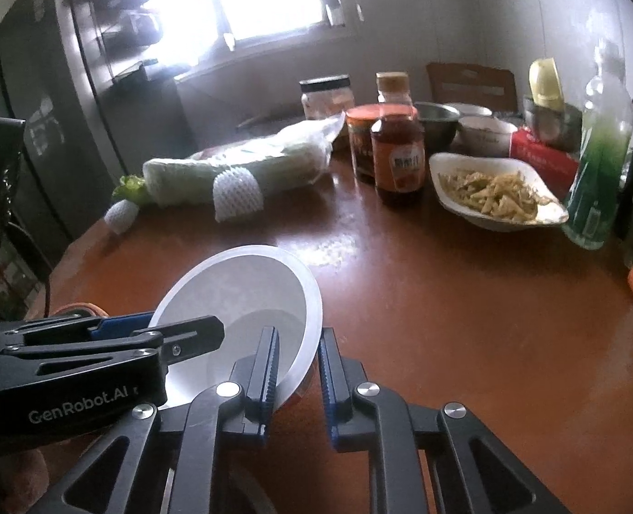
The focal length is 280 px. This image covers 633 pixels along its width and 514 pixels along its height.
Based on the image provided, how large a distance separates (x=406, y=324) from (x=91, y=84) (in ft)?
3.604

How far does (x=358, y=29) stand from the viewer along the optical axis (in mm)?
945

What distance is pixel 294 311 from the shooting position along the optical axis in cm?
16.7

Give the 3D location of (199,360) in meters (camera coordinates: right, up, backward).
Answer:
(-0.072, -0.064, -0.156)

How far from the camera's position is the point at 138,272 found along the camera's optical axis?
308mm

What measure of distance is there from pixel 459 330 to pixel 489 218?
0.388ft

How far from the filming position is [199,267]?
17.0 cm

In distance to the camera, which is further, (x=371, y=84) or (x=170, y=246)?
(x=371, y=84)

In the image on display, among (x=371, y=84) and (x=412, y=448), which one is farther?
(x=371, y=84)

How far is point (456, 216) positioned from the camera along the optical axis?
0.959 ft

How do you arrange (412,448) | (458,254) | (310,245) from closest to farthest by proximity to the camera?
(412,448), (458,254), (310,245)

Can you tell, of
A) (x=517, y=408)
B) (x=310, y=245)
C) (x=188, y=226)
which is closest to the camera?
(x=517, y=408)

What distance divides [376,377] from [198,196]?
0.350m

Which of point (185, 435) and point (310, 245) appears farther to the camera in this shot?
point (310, 245)

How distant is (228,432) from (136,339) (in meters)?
0.053

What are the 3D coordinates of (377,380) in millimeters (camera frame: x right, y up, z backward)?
(41, -82, -172)

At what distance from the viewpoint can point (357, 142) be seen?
1.154 ft

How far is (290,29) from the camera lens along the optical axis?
1007 mm

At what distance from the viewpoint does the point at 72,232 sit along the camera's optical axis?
905 millimetres

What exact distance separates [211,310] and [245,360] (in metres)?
0.086

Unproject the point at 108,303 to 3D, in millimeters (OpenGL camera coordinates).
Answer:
(-252, -56, -272)

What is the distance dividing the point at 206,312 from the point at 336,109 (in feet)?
1.394

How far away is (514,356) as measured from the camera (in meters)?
0.158
